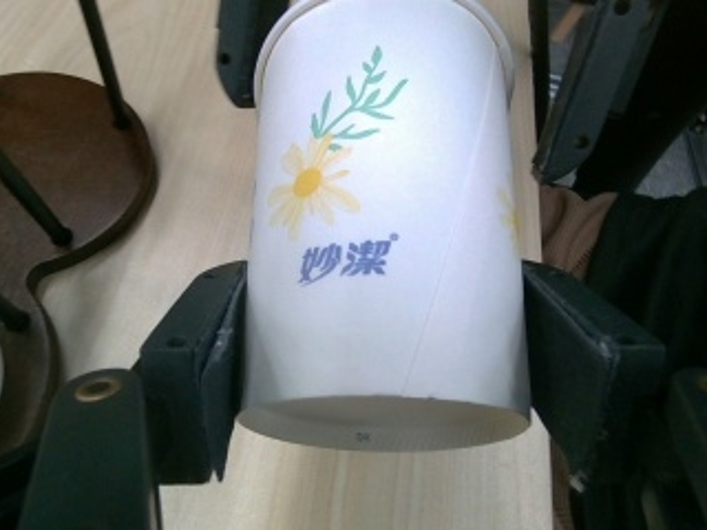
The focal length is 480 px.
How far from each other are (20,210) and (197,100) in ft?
0.337

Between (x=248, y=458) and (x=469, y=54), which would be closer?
(x=469, y=54)

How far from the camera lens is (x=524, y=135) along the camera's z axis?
27.7 cm

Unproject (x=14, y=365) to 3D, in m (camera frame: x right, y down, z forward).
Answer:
(-0.122, 0.036, 0.166)

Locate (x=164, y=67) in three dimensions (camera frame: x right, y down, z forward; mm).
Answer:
(-103, -108, 257)

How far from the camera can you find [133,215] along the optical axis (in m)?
0.209

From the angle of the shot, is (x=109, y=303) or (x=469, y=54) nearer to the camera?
(x=469, y=54)

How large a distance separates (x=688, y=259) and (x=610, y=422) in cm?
27.7

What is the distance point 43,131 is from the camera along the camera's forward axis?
212mm

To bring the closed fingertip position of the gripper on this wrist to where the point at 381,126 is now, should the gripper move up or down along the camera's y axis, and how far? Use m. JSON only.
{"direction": "up", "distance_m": 0.029}

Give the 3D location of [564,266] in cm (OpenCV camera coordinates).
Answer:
(14.0, 0.1, 32.5)

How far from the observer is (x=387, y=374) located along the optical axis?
0.067 m

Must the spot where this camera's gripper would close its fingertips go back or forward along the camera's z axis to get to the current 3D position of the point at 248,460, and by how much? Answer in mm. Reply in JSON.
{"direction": "forward", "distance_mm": 63}

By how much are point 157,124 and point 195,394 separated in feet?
0.685

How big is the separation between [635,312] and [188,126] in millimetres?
275

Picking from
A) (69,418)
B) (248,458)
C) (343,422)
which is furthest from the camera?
(248,458)

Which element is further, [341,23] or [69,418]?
[341,23]

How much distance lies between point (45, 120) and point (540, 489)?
267 mm

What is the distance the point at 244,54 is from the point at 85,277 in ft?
0.424

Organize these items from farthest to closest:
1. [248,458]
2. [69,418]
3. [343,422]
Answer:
[248,458]
[343,422]
[69,418]

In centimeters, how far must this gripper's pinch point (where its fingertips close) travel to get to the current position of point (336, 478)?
9.8

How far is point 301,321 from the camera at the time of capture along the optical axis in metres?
0.072

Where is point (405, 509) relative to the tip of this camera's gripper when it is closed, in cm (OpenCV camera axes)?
(1.4, 8.4, 6.5)

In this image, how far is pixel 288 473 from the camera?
177 mm

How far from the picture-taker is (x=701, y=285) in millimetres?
282

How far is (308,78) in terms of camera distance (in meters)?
0.082

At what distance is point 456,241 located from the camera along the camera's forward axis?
0.074 metres
